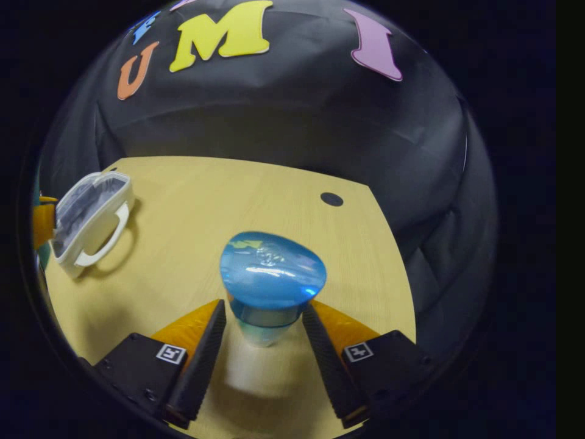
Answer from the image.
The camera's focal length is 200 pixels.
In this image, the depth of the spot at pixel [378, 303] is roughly 25.7 cm.
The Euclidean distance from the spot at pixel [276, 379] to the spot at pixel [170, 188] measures 46.3 cm.
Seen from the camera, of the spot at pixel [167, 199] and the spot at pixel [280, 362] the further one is the spot at pixel [167, 199].
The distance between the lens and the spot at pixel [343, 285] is 27.5 cm.
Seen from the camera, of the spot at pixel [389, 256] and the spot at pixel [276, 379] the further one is the spot at pixel [389, 256].
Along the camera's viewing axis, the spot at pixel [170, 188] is 39.7 cm out.
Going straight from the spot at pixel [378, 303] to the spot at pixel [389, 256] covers 12.5 cm.
